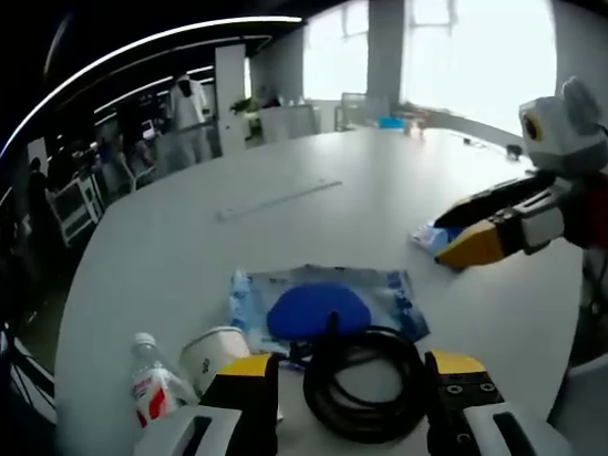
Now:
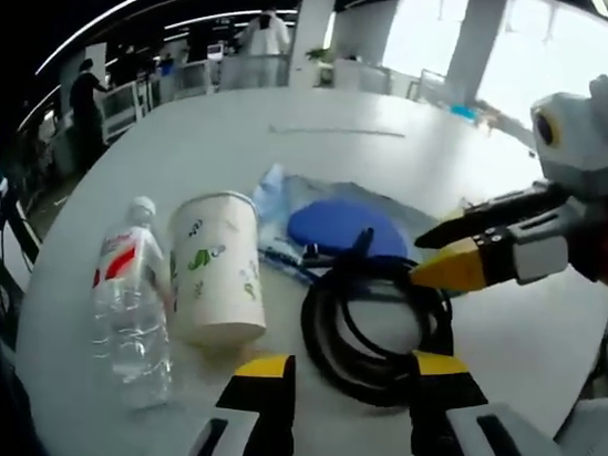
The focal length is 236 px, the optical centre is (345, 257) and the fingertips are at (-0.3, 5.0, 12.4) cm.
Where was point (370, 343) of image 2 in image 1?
[363, 401]
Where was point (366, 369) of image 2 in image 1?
[364, 418]
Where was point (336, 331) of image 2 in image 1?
[334, 400]
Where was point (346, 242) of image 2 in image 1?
[319, 328]
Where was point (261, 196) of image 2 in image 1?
[236, 304]
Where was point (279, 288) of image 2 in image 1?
[281, 380]
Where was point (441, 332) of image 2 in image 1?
[414, 372]
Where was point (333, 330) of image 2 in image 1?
[332, 400]
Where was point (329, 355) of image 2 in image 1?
[334, 418]
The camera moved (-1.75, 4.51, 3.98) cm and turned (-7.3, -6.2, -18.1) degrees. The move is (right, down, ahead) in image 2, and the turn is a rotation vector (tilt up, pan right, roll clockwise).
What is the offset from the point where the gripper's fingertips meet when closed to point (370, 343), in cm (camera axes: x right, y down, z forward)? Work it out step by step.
Same point in image 1: (363, 401)
Lens distortion: too large to triangulate
Depth ~ 14.6 cm
Right of the camera ~ 1.6 cm
Down from the camera ~ 5.6 cm
Offset = (right, down, depth) - fingertips = (1.6, 5.6, 14.6) - (-0.3, 5.0, 12.4) = (1.9, 0.6, 2.2) cm
If I closed now, would that point be between the fingertips? no
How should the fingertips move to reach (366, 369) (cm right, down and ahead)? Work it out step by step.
Same point in image 1: (364, 418)
Lens distortion: too large to triangulate
Depth ~ 13.8 cm
Right of the camera ~ 1.3 cm
Down from the camera ~ 7.1 cm
Offset = (right, down, depth) - fingertips = (1.3, 7.1, 13.8) - (-0.3, 5.0, 12.4) = (1.6, 2.1, 1.4) cm
If I closed now, would that point be between the fingertips? no
